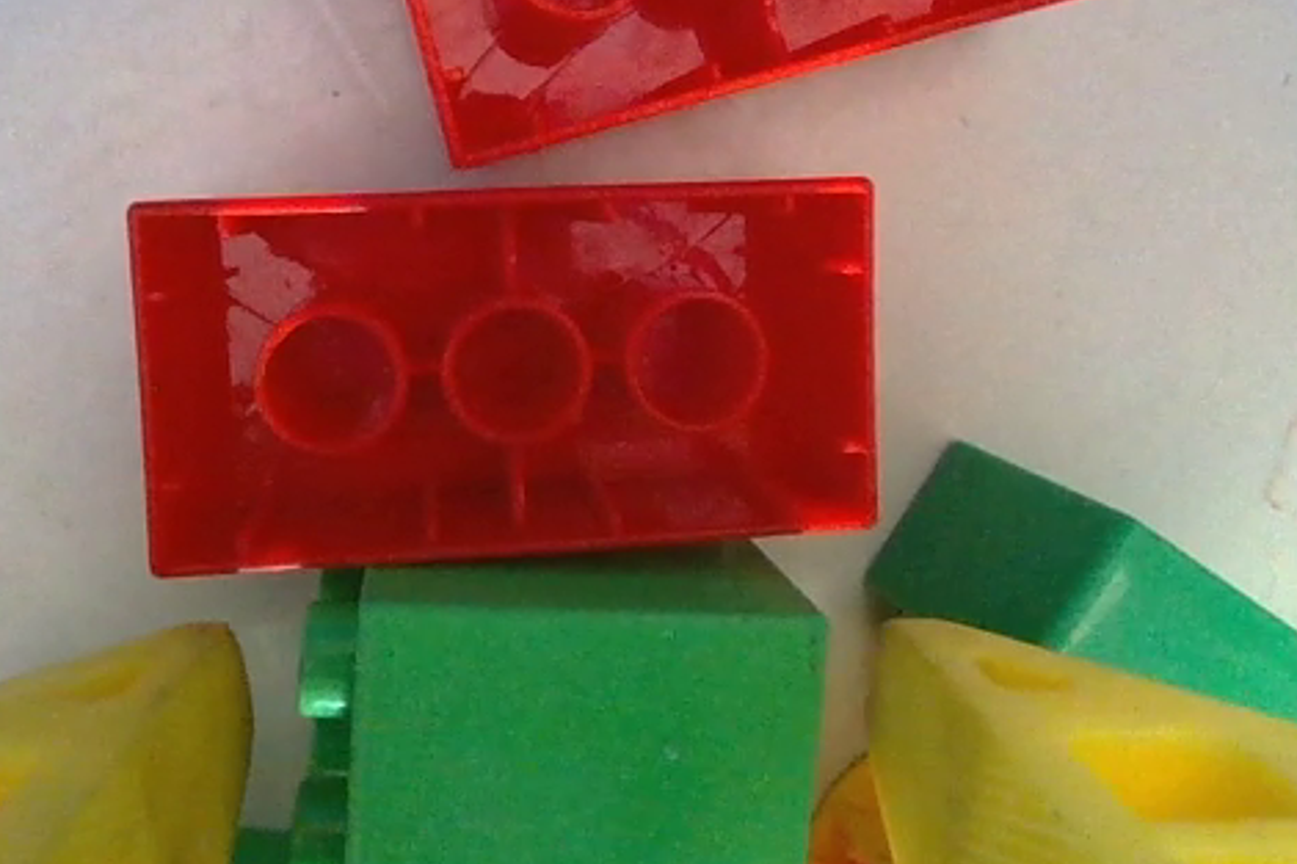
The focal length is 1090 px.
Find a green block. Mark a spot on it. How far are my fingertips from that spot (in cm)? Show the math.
Where the fingertips would meet: pixel (557, 678), depth ≈ 9.4 cm
Green block: pixel (583, 738), depth ≈ 8.7 cm
Ahead = object depth − fingertip depth = 8.7 − 9.4 = -0.7 cm
Right of the fingertips ≈ 0.2 cm
Down from the fingertips ≈ 0.2 cm
Total distance = √(ahead² + right² + down²) = √((-0.7)² + 0.2² + 0.2²) = 0.8 cm
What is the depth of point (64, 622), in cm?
11.3
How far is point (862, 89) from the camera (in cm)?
11.8
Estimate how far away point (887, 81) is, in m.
0.118
